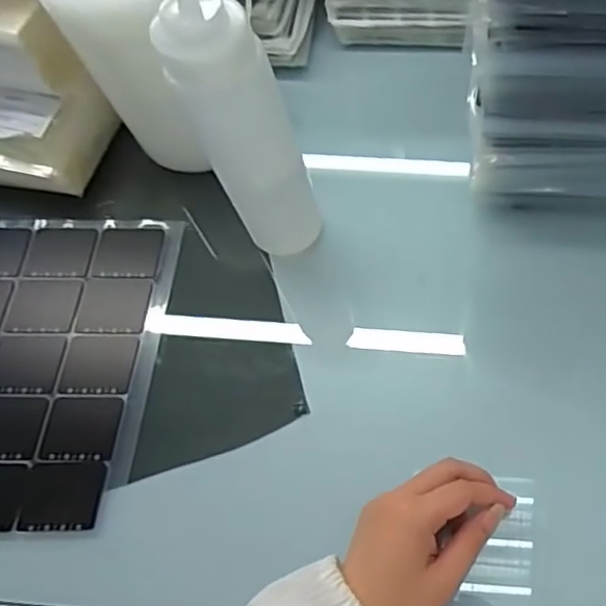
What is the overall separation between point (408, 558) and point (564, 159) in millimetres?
328

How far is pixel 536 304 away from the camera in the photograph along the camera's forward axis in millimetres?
778

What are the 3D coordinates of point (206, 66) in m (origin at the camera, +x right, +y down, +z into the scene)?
(-0.049, -0.138, 0.395)

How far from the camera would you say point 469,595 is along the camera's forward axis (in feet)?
2.49

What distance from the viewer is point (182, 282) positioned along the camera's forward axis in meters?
0.56

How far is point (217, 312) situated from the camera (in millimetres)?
589

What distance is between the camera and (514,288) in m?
0.78

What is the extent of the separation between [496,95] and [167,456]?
1.205ft

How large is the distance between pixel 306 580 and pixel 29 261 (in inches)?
14.91

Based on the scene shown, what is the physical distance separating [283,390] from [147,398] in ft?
0.35

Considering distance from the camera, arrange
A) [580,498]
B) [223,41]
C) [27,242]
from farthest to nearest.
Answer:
[580,498] → [27,242] → [223,41]

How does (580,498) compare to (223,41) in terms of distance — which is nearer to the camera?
(223,41)

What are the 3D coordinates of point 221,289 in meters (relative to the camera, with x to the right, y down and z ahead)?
(-0.067, -0.008, 0.601)

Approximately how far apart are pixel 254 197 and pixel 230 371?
13.7cm

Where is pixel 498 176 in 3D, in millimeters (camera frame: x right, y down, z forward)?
(164, -104, 480)

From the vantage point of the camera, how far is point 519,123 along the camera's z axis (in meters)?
0.44

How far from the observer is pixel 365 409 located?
79.2cm

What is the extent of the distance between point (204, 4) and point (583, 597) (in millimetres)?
787

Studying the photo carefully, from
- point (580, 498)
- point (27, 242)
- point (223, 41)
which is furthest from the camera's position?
point (580, 498)

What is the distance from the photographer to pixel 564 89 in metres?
0.42

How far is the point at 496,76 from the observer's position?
1.402 feet

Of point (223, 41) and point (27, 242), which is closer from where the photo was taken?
point (223, 41)
